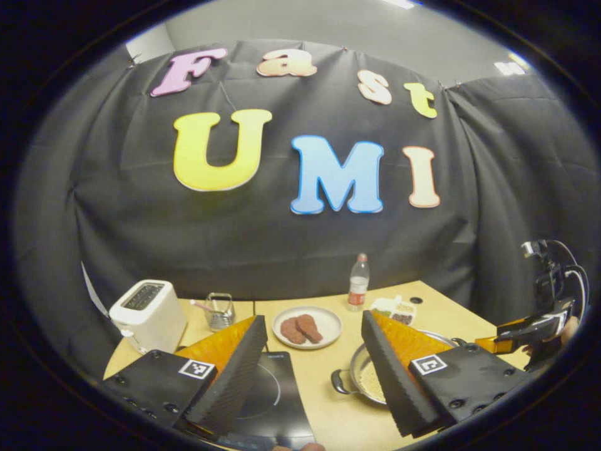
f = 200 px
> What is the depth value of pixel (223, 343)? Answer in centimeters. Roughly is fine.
10 centimeters
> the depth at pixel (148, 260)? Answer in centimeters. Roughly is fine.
60 centimeters
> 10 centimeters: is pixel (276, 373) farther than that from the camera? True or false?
true
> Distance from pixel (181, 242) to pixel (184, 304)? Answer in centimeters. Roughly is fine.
28 centimeters
